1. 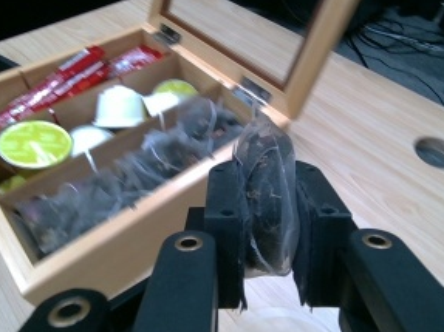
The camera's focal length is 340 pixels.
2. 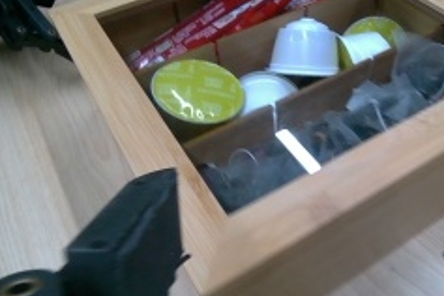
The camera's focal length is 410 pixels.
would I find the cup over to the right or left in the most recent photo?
right

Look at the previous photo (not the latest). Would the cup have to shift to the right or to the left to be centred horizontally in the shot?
right

